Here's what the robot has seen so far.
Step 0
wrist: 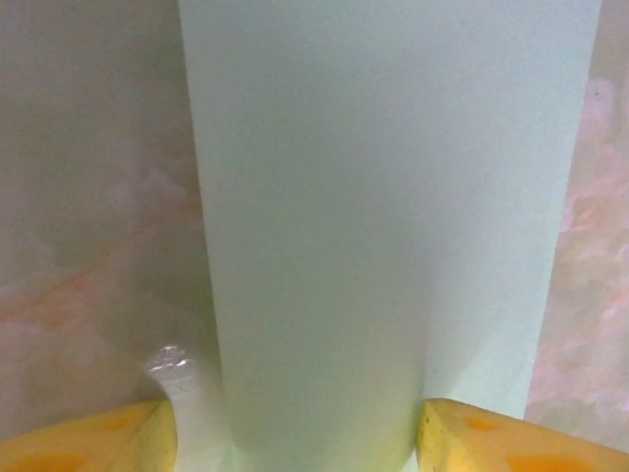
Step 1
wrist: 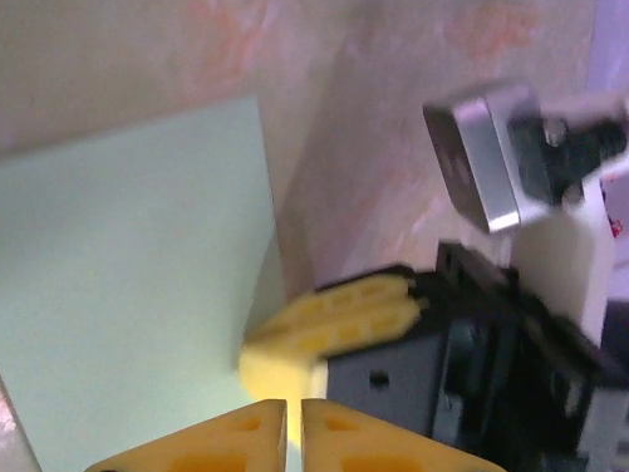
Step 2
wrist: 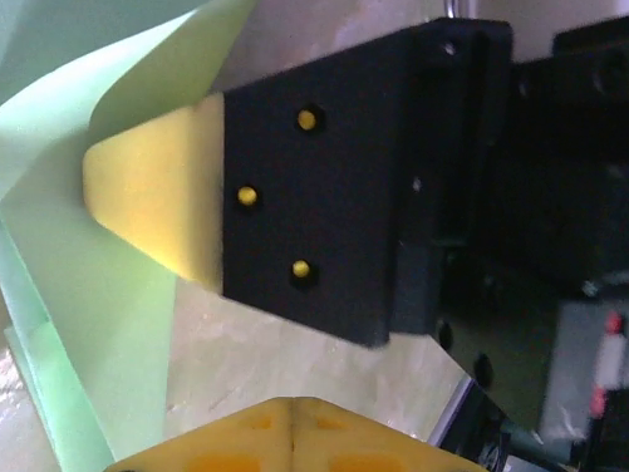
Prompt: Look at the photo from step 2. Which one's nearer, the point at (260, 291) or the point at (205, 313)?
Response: the point at (260, 291)

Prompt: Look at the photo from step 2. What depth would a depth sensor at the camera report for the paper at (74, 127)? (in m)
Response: 0.103 m

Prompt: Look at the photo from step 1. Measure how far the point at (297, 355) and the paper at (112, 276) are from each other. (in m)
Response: 0.060 m

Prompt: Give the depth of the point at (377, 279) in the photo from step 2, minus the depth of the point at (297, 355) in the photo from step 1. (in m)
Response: -0.060 m

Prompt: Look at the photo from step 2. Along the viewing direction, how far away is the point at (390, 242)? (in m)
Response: 0.092 m

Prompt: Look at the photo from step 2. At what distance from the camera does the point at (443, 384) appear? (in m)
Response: 0.318 m

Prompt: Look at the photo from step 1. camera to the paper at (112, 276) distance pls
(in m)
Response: 0.130 m

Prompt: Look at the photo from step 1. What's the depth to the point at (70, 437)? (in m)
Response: 0.128 m

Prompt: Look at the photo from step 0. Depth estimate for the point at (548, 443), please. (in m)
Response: 0.073 m

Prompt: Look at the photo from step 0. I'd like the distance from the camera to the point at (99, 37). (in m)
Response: 0.065 m

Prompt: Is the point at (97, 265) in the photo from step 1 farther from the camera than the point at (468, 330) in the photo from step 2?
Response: yep

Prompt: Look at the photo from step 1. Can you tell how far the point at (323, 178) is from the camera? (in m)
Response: 0.199 m

